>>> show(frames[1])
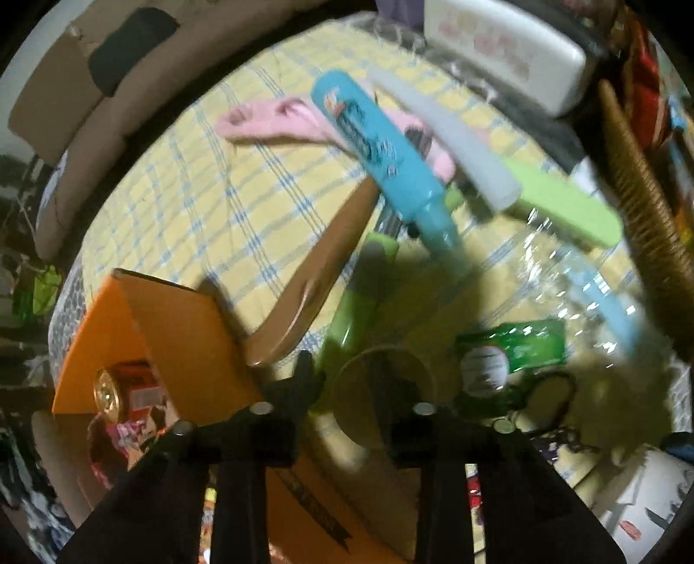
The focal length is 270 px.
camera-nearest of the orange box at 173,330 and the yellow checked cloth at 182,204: The orange box.
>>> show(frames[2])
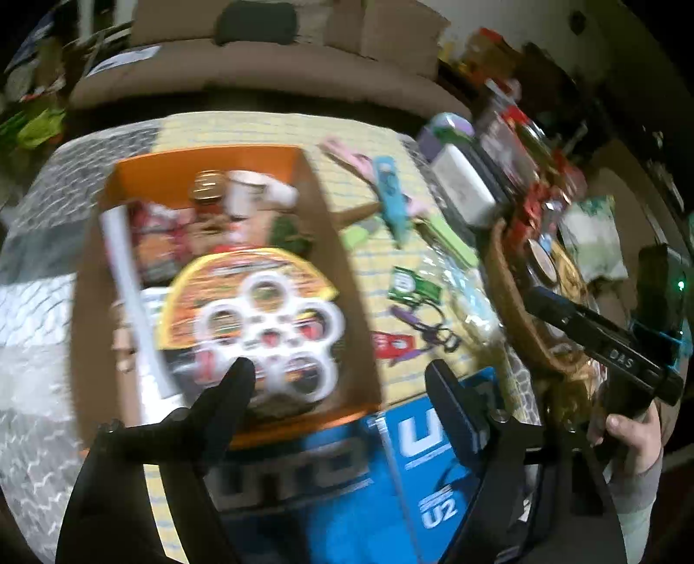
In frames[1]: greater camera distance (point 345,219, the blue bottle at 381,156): Point 345,219.
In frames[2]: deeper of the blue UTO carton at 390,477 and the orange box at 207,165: The orange box.
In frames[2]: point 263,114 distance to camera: 458 millimeters.
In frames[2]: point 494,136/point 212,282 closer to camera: Point 212,282.
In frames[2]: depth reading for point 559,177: 346 millimeters.
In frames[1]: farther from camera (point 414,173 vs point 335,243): Point 335,243.
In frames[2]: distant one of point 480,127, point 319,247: Point 480,127.
